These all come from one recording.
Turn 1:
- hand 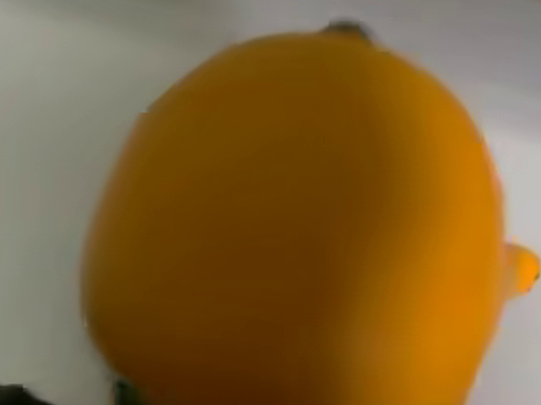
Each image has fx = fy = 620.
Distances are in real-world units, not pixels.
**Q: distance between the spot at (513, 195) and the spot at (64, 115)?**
about 6.3 inches

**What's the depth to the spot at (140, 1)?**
about 9.9 inches

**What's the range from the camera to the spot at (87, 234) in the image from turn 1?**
about 8.3 inches

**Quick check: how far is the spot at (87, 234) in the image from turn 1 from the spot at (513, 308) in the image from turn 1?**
about 5.5 inches

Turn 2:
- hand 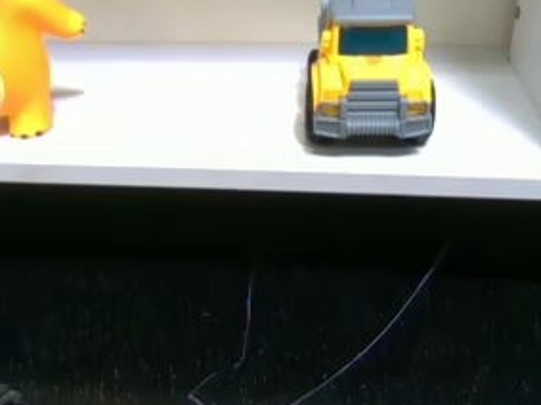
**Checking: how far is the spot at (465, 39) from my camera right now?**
about 17.8 inches

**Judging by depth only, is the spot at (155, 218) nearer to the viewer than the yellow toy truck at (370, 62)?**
no

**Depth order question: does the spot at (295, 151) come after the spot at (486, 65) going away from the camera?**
no

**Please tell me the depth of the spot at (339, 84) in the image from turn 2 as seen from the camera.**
about 11.4 inches

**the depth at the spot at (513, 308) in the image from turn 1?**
about 7.5 inches

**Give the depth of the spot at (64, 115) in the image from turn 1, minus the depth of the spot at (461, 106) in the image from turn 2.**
-4.9 inches

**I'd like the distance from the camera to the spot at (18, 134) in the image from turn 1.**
about 9.0 inches

